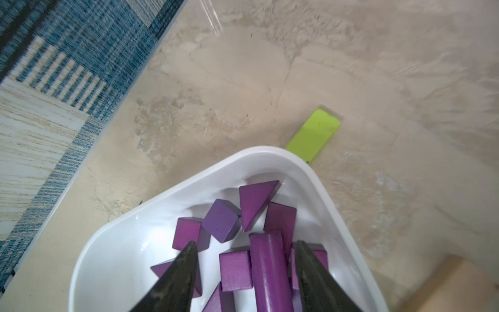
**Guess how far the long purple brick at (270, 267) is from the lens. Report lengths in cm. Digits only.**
15.2

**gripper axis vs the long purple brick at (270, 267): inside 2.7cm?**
No.

